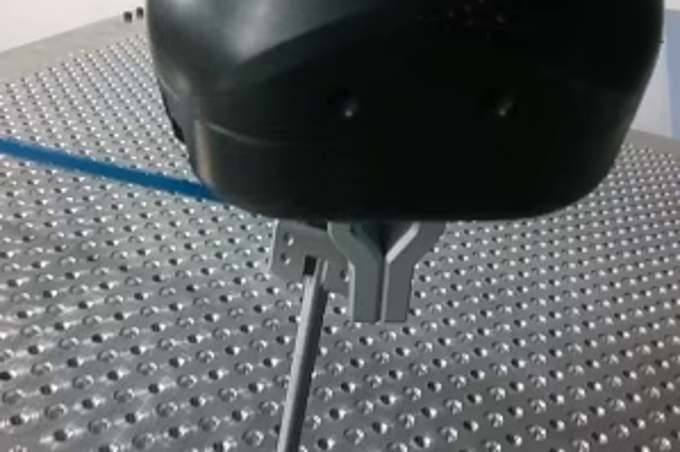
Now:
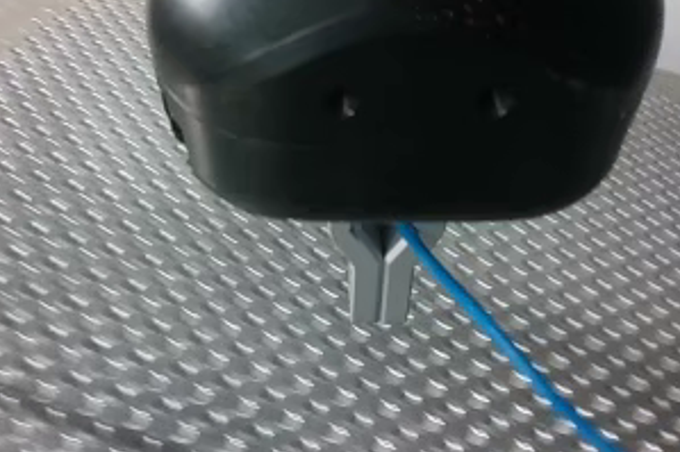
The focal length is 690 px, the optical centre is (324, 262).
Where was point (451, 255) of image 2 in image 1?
hidden
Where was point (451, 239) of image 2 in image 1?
hidden
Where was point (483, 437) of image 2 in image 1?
hidden
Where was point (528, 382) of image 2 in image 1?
hidden
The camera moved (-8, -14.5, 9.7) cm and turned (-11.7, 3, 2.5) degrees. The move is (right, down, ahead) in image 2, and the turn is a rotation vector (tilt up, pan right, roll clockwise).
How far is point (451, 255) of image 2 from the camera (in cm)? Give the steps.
Match in image 1: hidden, so can't triangulate
Depth by eye ~ 40.0 cm
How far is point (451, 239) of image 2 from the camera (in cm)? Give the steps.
Match in image 1: hidden, so can't triangulate
Depth by eye ~ 41.0 cm
